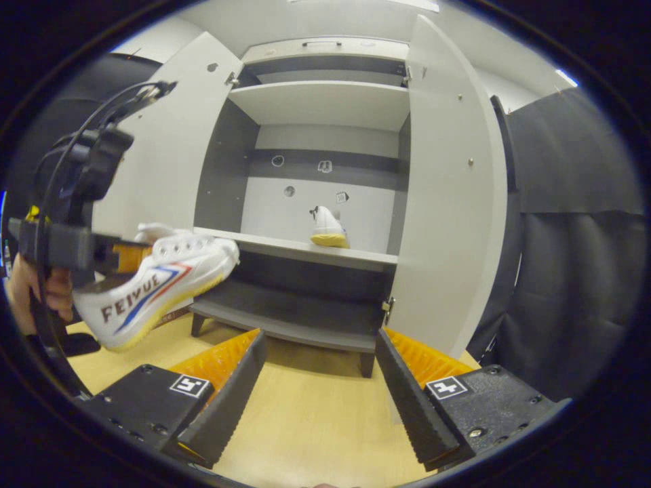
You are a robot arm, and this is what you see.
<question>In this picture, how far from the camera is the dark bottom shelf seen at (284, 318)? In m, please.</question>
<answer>About 0.456 m.</answer>
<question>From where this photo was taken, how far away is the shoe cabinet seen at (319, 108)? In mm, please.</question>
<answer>About 519 mm.</answer>
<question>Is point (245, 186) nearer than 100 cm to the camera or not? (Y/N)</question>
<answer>Y.</answer>
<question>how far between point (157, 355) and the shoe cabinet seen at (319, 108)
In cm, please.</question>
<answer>About 85.7 cm.</answer>
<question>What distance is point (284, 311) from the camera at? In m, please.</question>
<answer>About 0.493 m.</answer>
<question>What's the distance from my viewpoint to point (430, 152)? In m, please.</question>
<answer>About 0.262 m.</answer>
